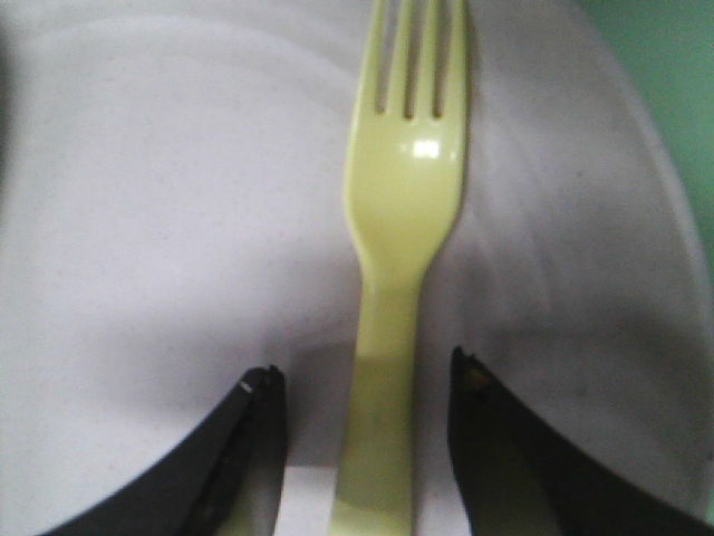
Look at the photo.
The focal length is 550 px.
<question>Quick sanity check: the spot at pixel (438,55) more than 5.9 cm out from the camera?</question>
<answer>Yes.</answer>
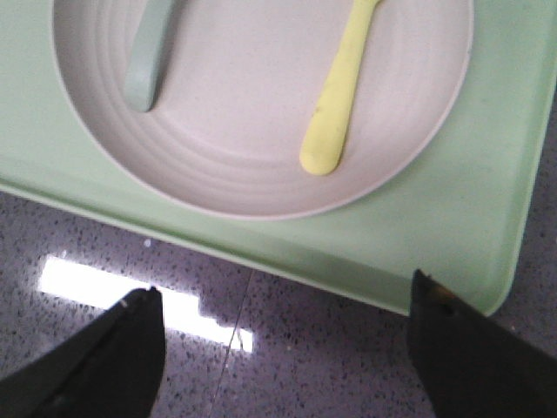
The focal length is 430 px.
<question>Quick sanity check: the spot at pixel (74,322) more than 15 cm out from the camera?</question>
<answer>Yes.</answer>
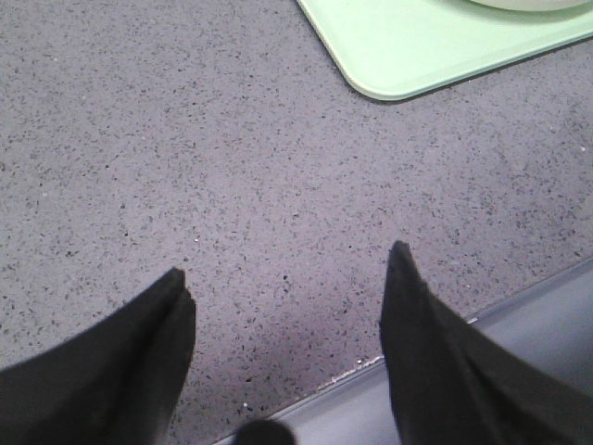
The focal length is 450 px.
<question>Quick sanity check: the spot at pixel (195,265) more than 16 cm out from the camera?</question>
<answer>Yes.</answer>
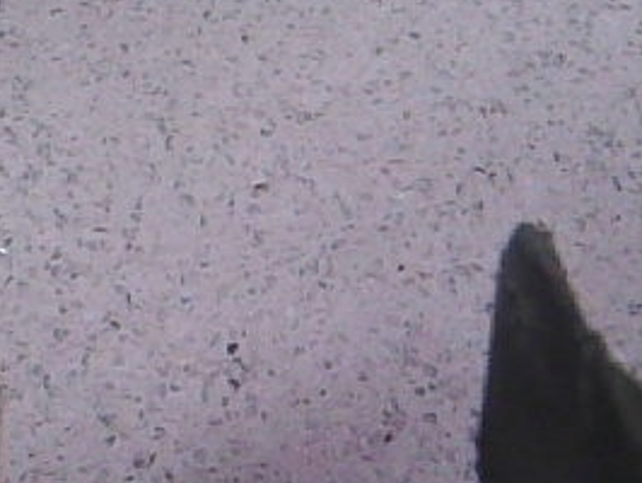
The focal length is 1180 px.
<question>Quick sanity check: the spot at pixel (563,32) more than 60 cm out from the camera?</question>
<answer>No.</answer>
